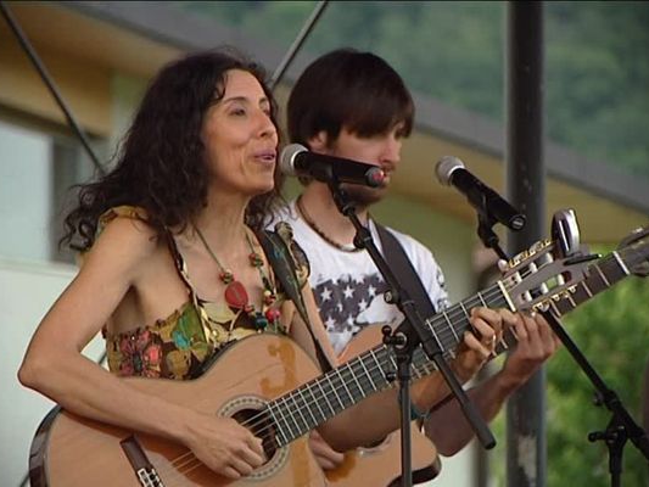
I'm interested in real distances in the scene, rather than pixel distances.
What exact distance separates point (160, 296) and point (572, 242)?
35.8 inches

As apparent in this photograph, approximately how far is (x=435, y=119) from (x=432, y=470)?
29.6ft

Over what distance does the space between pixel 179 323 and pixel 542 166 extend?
351 cm

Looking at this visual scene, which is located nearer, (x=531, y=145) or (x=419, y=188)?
(x=531, y=145)

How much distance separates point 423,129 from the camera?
55.7ft

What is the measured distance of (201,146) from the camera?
7.39 meters

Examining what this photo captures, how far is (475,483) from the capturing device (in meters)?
19.7

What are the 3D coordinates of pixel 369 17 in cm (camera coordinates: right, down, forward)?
(25, -126, 1925)

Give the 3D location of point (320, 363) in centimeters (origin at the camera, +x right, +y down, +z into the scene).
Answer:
(-1, 27, 765)

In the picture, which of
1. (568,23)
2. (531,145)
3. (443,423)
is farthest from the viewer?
(568,23)

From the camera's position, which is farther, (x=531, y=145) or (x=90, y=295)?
(x=531, y=145)

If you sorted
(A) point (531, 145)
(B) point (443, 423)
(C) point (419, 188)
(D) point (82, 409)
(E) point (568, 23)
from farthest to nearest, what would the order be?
(E) point (568, 23) > (C) point (419, 188) > (A) point (531, 145) > (B) point (443, 423) > (D) point (82, 409)

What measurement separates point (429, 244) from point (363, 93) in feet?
36.2

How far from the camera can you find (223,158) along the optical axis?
24.2 feet

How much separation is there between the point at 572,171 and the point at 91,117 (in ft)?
16.7

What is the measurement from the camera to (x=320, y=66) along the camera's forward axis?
8836mm

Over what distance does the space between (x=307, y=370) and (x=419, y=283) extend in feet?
3.90

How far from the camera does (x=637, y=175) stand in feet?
66.7

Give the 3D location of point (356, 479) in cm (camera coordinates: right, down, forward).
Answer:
(7, 53, 780)

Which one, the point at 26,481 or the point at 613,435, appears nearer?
the point at 613,435

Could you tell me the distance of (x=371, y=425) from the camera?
25.1ft

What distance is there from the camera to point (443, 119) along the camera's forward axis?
1733 cm

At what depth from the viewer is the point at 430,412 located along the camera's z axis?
839 centimetres
